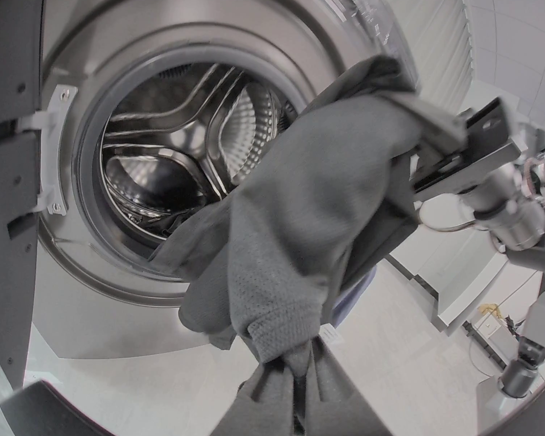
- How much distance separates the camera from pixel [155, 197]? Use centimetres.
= 50.0
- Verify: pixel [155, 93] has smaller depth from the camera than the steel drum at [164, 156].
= yes
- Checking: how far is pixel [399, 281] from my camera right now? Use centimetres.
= 171.2
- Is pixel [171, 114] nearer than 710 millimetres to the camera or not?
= yes
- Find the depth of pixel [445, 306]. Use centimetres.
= 115.2
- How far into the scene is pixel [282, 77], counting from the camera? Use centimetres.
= 18.4
